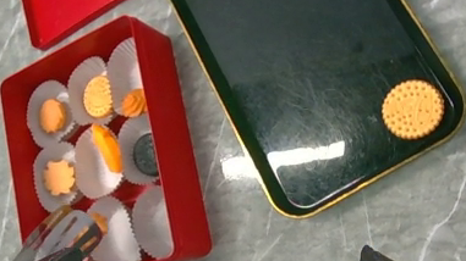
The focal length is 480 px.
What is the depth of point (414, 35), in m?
0.397
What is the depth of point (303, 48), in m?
0.448
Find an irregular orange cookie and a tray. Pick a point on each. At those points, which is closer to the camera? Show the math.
Irregular orange cookie: pixel (414, 106), depth ≈ 39.3 cm
Tray: pixel (302, 32), depth ≈ 44.9 cm
Compare the depths: 39.3 < 44.9
Answer: irregular orange cookie
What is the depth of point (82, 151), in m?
0.544
